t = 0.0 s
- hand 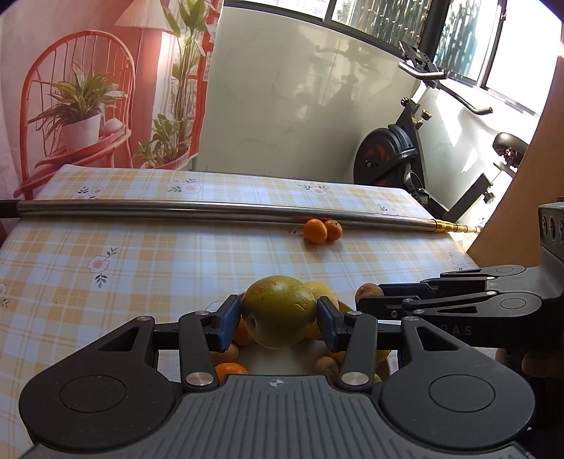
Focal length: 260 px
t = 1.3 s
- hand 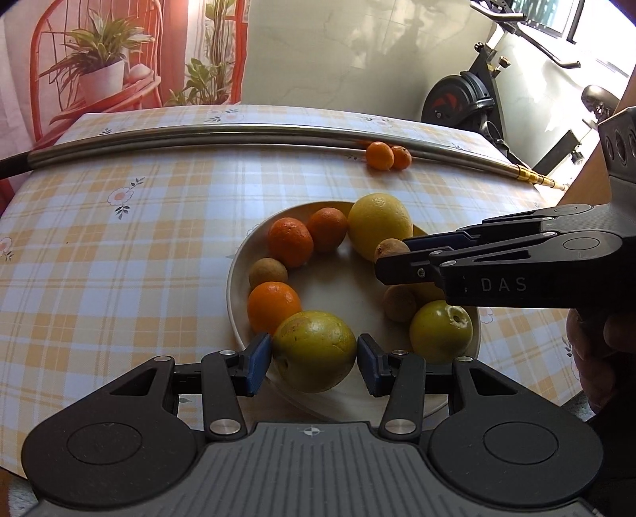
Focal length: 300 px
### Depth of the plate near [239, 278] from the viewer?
~205 millimeters

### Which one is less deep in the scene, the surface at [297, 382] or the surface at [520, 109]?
the surface at [297, 382]

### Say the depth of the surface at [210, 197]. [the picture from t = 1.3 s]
~290 millimeters

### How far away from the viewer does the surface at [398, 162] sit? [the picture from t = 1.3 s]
~375 millimeters

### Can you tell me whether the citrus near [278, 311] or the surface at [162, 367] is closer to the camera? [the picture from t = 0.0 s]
the citrus near [278, 311]

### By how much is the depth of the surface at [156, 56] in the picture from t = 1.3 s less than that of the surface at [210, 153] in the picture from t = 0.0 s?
838 millimeters

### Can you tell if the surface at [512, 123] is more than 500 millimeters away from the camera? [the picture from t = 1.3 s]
yes

